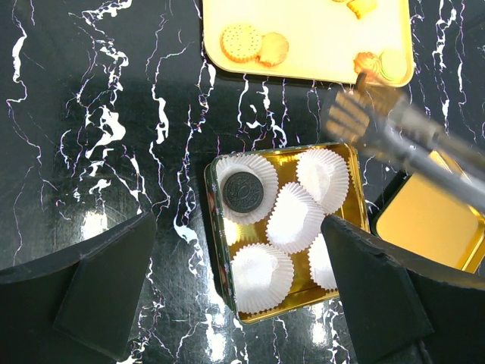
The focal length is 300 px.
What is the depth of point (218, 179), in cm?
31.6
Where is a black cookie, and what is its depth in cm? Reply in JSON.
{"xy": [242, 190], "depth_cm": 32.8}
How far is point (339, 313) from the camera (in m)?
0.376
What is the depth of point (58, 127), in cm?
29.9
